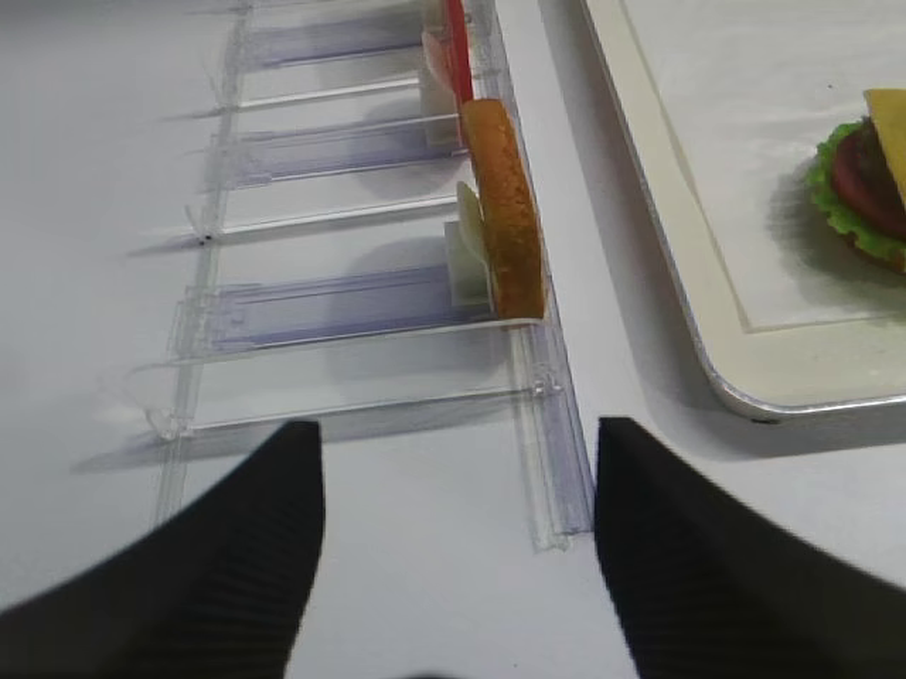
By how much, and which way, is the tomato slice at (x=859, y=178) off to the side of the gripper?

18.5 centimetres right.

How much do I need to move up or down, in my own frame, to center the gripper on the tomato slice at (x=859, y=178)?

0.8 centimetres up.

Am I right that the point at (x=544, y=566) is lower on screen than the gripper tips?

Yes.

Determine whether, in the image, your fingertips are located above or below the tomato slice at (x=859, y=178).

Below.

